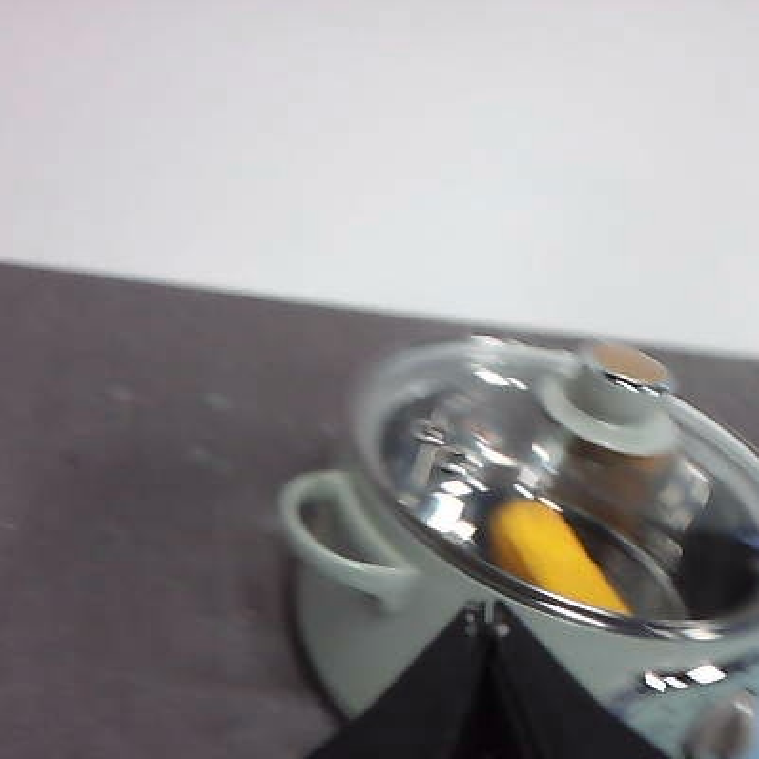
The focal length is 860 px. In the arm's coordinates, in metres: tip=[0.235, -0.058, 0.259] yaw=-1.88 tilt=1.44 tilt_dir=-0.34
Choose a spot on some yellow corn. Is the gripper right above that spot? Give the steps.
Yellow corn: at (552, 555)
Where the gripper would land: below the picture
Gap right in the picture: about 0.081 m
Gap up in the picture: about 0.270 m
Picture right, in the arm's axes = (cos(yaw), sin(yaw)) = (cos(-1.88), sin(-1.88)) = (-0.304, -0.953)
Picture up, in the arm's axes = (-sin(yaw), cos(yaw)) = (0.953, -0.304)
Move = gap right * picture right + gap up * picture up = 0.081 * (-0.304, -0.953) + 0.270 * (0.953, -0.304) = (0.233, -0.159) m
New position = tip + move = (0.235, -0.058) + (0.233, -0.159) = (0.468, -0.217) m
Distance to move = sqrt(0.233^2 + (-0.159)^2) = 0.282 m
Lined up (within 0.02 m)? 0.282 >= 0.02, so no
